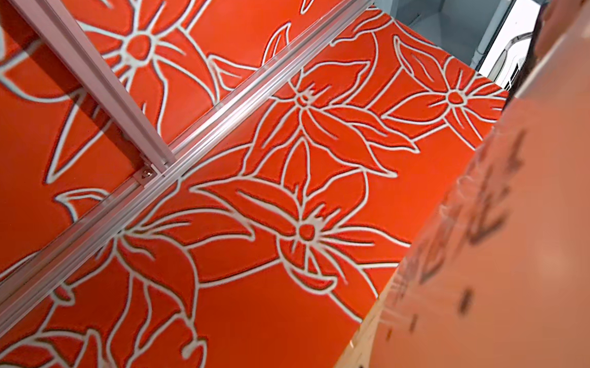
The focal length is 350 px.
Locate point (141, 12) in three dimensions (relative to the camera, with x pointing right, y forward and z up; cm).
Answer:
(-16.9, 45.1, 18.5)

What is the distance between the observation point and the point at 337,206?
57.7cm

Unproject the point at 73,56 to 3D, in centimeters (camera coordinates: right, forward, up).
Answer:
(-21.0, 39.9, 11.7)

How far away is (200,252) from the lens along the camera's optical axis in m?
0.56

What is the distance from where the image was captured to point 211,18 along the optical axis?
0.53 meters

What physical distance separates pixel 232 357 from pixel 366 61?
0.56 meters

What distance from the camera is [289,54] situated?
27.10 inches

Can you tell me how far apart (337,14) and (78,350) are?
27.07 inches

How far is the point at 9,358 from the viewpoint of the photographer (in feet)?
1.72

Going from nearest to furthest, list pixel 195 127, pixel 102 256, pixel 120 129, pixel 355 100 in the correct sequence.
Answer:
pixel 120 129 → pixel 102 256 → pixel 195 127 → pixel 355 100

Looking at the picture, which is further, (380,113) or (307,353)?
(380,113)

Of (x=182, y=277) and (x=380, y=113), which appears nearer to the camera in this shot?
(x=182, y=277)

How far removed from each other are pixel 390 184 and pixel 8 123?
484 millimetres

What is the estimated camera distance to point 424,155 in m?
0.60

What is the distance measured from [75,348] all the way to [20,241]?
5.75 inches

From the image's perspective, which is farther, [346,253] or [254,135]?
[254,135]

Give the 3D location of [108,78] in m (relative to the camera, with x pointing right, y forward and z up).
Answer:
(-0.194, 0.431, 0.107)

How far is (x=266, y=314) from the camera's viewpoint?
0.52 metres

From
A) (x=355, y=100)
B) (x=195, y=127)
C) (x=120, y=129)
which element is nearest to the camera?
(x=120, y=129)

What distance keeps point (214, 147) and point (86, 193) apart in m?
0.19

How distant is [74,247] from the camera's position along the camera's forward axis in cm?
55.3

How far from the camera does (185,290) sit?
542mm

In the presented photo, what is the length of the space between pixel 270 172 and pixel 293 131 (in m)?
0.09
